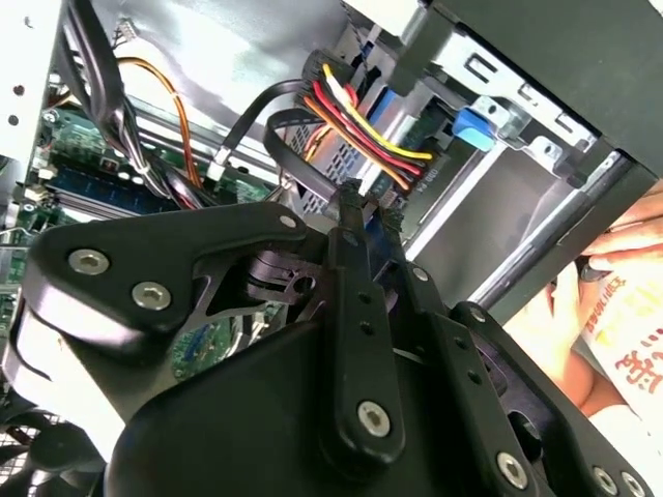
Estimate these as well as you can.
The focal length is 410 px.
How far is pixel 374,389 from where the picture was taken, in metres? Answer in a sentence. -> The camera sees pixel 374,389 at a depth of 0.069 m.
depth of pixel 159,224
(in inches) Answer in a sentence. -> From where the picture was taken, pixel 159,224 is about 3.4 in away.
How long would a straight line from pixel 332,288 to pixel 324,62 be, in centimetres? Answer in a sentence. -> Pixel 324,62 lies at a distance from pixel 332,288 of about 10.6 cm.
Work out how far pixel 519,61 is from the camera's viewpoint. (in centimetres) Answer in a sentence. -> Pixel 519,61 is at a depth of 13.1 cm.
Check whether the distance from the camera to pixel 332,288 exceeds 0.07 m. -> Yep.
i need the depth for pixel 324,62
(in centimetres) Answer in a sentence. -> The camera is separated from pixel 324,62 by 16.0 cm.
